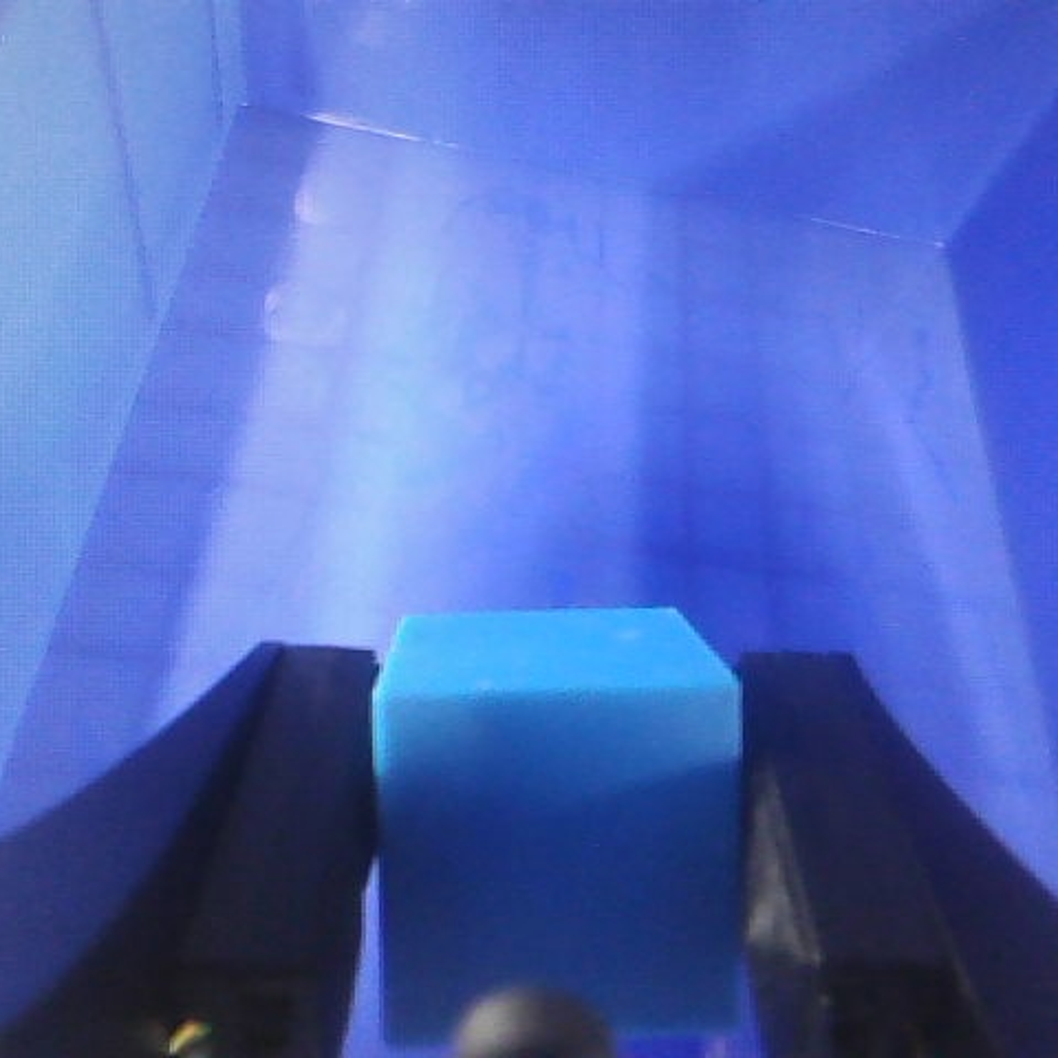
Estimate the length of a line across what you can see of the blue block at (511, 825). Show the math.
Real size: about 3.3 cm
Edges: (379, 831), (736, 817)
Size in the image = sqrt((736 - 379)^2 + (831 - 817)^2) = 357 px
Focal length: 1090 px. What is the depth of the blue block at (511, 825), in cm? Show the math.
Depth = focal length * real size / size in the image = 1090 * 3.3 / 357 = 10.1 cm
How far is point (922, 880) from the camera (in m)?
0.080
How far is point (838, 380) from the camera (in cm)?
42.5
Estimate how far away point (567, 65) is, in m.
0.410
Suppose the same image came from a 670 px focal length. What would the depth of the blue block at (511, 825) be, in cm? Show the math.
Depth = focal length * real size / size in the image = 670 * 3.3 / 357 = 6.2 cm
